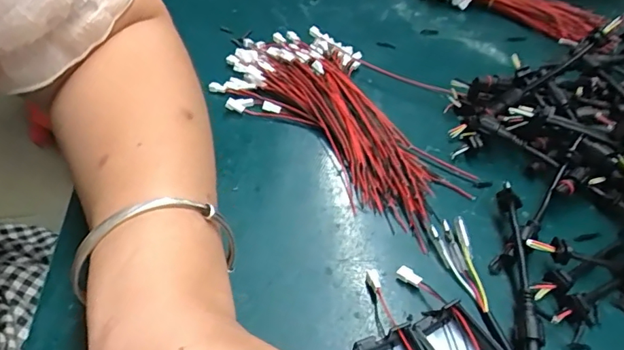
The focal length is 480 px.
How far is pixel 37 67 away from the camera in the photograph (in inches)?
9.14

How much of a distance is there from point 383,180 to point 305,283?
85 mm

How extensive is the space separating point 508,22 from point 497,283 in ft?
0.98

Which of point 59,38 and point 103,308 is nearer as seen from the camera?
point 103,308

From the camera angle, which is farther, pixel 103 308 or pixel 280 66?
pixel 280 66

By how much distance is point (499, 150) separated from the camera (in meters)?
0.32

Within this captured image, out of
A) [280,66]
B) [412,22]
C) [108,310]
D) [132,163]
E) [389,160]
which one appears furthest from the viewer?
[412,22]

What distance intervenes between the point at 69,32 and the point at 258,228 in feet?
0.46

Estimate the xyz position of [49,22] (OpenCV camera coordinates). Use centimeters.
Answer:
(-12.1, -7.0, 22.2)

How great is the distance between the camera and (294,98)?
35.5cm

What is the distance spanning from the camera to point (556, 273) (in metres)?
0.25

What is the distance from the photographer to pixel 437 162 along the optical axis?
1.048ft

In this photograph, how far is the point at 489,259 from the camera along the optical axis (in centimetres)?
26.5

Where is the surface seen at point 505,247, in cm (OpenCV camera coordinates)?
(10.5, 4.0, 26.3)

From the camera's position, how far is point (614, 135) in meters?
0.30

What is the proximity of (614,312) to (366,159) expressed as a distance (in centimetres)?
15.6

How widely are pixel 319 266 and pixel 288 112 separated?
13.2 centimetres

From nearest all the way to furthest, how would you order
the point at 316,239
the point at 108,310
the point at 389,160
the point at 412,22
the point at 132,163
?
1. the point at 108,310
2. the point at 132,163
3. the point at 316,239
4. the point at 389,160
5. the point at 412,22

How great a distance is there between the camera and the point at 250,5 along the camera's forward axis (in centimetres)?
47.6

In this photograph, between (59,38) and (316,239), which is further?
(316,239)

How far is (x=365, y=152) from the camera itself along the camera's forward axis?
31.3cm

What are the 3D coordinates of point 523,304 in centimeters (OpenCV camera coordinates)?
(10.3, 6.3, 23.4)

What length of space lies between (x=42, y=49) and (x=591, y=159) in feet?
1.00
